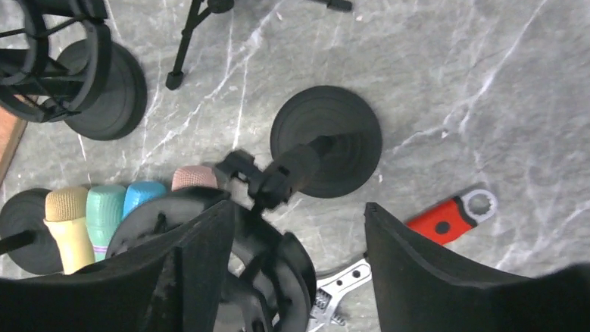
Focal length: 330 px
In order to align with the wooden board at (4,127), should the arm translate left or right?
left
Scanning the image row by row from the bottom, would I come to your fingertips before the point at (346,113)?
yes
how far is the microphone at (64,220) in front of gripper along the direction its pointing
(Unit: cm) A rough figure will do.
10
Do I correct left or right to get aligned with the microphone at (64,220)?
left
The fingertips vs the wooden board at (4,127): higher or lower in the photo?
lower
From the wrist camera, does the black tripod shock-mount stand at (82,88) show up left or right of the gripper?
left
